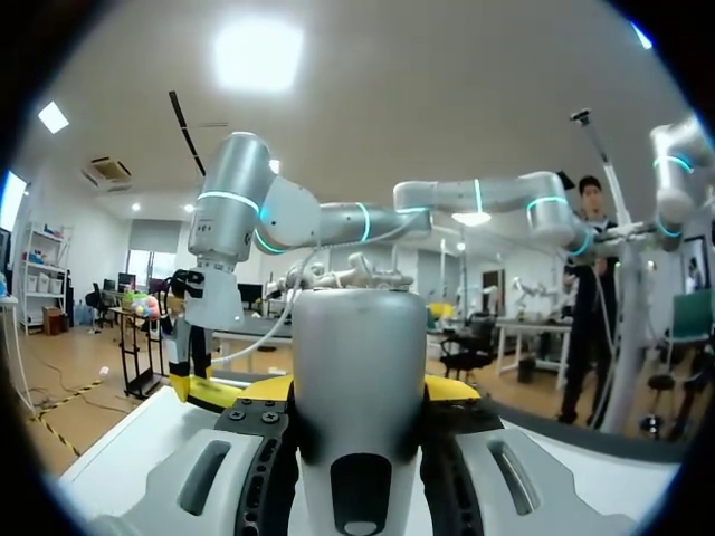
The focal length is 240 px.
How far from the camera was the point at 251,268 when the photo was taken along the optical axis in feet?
14.988

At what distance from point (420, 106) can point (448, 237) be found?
3621 mm

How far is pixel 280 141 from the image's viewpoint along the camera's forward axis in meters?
2.219

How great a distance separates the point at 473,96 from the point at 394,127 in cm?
86.7

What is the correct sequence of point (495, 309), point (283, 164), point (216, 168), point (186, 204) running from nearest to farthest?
1. point (216, 168)
2. point (283, 164)
3. point (186, 204)
4. point (495, 309)

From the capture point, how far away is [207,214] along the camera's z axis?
25.3 cm

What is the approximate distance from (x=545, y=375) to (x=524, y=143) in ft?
9.747

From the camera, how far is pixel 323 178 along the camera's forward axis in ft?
10.237

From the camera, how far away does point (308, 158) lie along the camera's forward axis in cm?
260.1

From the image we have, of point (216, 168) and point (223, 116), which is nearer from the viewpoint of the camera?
point (216, 168)

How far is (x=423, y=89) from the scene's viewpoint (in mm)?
1456

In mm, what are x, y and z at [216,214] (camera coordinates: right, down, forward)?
(-189, -79, 254)

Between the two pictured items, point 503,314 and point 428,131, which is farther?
point 503,314

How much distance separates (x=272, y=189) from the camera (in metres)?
0.324

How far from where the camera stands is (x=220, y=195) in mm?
258

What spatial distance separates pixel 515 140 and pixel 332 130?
1942mm

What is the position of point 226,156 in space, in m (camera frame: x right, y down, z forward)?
(-0.196, -0.171, 0.266)

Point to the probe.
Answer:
[358,357]
